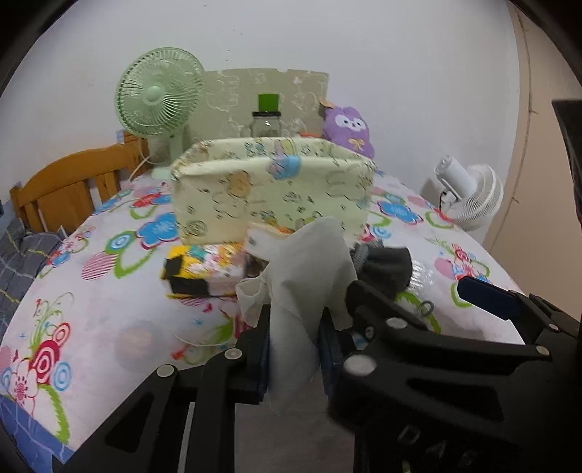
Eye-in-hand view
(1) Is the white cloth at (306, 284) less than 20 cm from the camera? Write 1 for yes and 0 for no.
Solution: 1
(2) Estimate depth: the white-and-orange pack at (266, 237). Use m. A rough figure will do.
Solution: 0.15 m
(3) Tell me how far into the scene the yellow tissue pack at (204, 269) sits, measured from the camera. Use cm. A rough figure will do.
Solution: 17 cm
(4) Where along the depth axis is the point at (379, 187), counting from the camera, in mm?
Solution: 443 mm
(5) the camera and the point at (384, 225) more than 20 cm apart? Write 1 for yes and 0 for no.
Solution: 1
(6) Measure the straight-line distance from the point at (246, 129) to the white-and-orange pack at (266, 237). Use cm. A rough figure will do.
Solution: 57 cm
